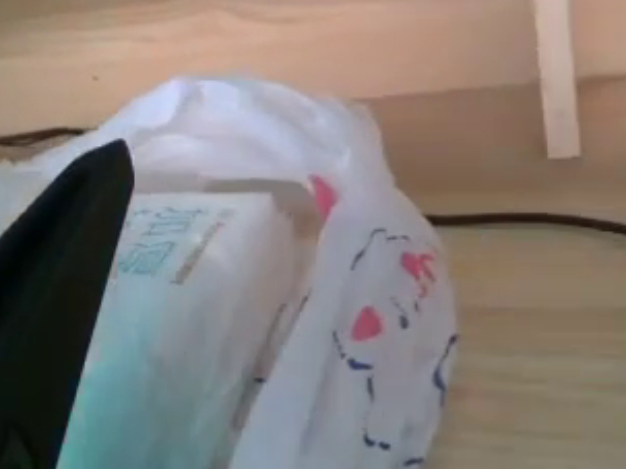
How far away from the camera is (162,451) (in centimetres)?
25.1

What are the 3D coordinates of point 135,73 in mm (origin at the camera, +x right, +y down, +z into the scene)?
(-138, -126, 530)

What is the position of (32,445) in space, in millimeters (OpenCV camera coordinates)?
(-35, 26, 88)

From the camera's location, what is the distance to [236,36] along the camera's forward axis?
0.481 meters

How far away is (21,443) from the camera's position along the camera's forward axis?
3.36 inches

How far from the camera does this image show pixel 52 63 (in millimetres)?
550

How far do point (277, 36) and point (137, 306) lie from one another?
0.843 feet

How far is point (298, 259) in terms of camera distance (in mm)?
303

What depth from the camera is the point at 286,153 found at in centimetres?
28.8

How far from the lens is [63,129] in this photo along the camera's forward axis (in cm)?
58.2

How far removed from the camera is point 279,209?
30.2 cm
